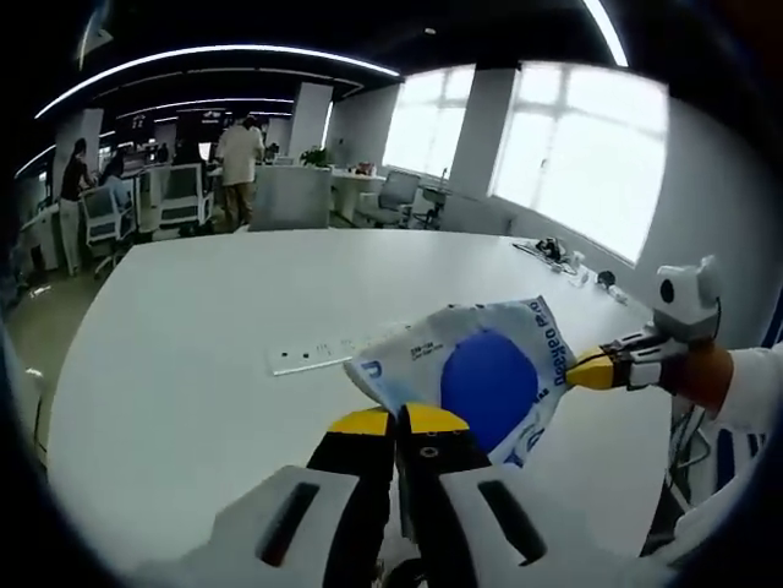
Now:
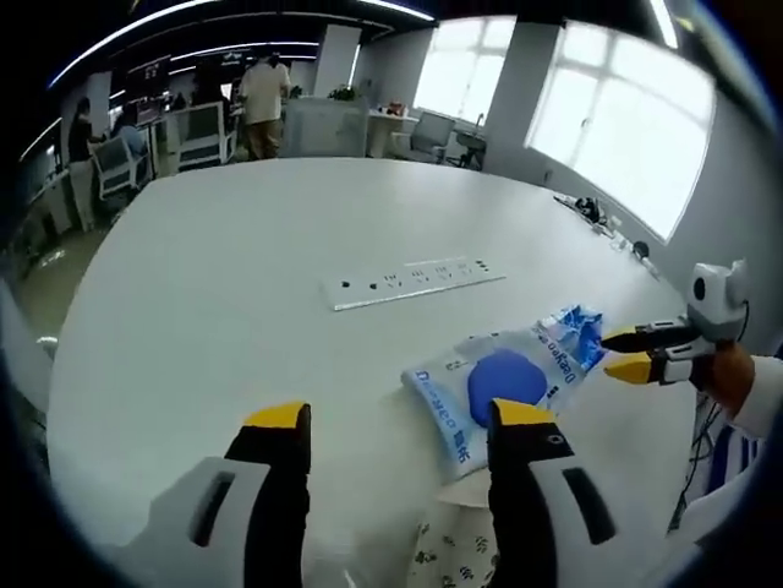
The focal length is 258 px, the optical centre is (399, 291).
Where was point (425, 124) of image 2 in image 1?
[392, 182]
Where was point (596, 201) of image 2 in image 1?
[556, 241]
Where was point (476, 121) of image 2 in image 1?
[441, 175]
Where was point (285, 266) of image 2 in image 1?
[240, 338]
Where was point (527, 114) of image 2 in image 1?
[489, 162]
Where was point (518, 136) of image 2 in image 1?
[481, 185]
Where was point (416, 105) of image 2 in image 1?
[384, 163]
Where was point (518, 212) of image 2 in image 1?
[465, 269]
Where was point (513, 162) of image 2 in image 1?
[477, 212]
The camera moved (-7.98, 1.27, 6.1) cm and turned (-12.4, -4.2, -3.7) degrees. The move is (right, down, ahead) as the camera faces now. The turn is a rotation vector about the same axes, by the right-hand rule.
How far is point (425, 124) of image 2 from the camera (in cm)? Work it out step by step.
Match in image 1: (392, 182)
Lens distortion: too large to triangulate
Depth by eye ≈ 248.6 cm
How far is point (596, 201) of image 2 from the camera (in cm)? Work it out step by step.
Match in image 1: (556, 241)
Lens distortion: too large to triangulate
Depth by eye ≈ 114.6 cm
